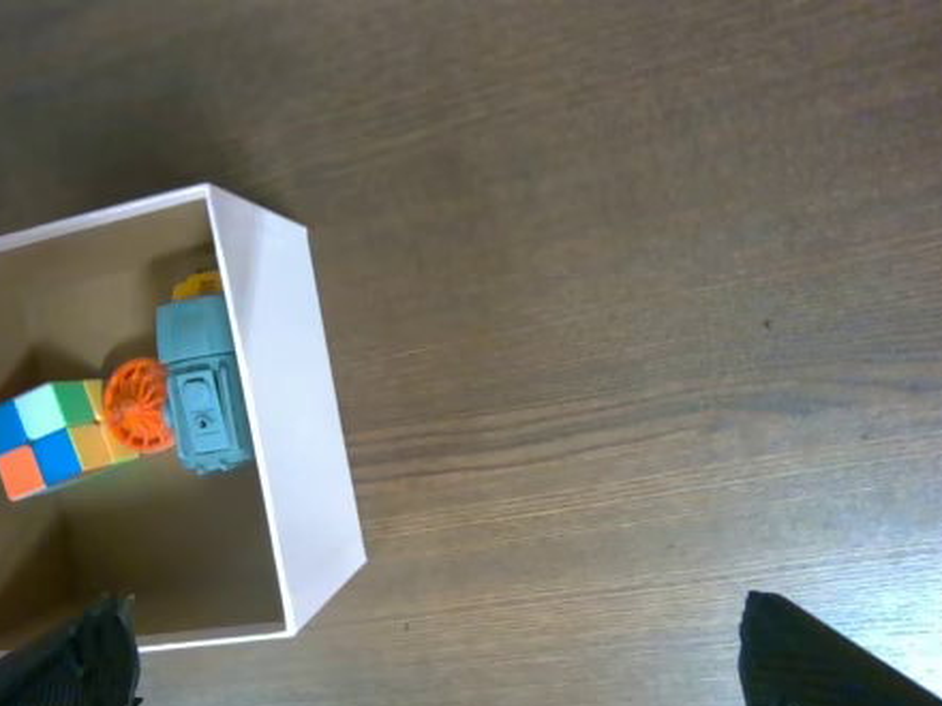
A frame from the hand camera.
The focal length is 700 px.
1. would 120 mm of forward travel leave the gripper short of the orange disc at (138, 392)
yes
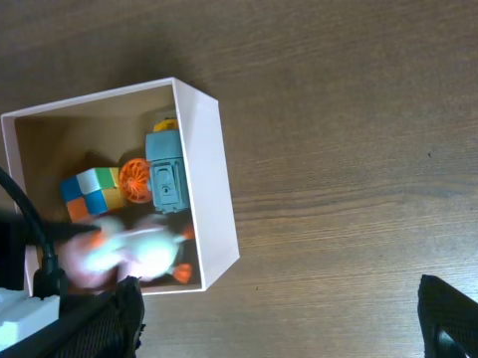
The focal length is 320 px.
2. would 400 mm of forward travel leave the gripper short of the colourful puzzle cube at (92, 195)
no
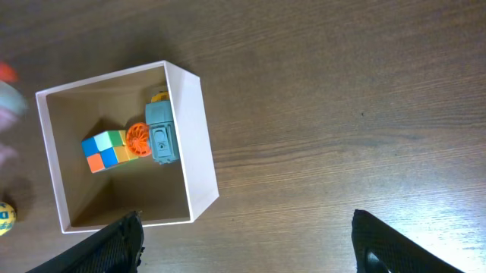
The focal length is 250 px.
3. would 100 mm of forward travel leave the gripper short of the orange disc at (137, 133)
yes
